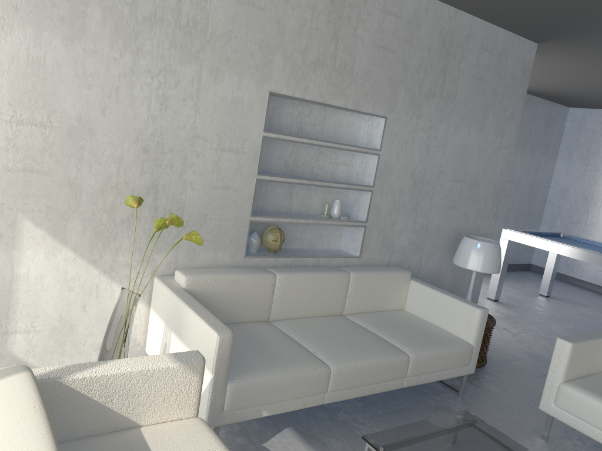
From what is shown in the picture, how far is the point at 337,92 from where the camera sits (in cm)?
324

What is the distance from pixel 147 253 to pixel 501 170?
3019 mm

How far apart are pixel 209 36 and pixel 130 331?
5.02ft

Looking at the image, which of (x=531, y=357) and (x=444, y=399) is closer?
(x=444, y=399)

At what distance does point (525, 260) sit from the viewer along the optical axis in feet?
26.0

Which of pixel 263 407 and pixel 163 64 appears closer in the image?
pixel 263 407

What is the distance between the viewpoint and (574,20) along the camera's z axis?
11.4 feet

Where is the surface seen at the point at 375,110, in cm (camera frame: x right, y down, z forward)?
(50, -76, 345)

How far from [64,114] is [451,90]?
2.65 m

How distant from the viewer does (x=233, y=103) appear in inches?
113

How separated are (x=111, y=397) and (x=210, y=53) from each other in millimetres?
1783

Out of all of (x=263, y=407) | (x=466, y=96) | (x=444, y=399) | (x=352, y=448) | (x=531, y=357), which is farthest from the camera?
(x=531, y=357)

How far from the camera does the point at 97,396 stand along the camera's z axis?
1724 millimetres

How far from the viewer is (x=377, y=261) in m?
3.79

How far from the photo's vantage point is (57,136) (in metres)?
2.41

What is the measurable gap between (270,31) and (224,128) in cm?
60

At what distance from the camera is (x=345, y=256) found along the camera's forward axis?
3597 mm

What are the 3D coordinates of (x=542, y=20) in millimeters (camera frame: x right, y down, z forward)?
(1668, -1413, 3595)

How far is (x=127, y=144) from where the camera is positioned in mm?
2601

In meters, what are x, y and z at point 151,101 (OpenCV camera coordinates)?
(-0.75, -0.62, 2.62)

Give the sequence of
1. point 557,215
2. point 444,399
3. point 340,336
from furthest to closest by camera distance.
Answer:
point 557,215, point 444,399, point 340,336

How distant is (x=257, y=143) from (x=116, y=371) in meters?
1.63

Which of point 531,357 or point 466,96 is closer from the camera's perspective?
point 466,96
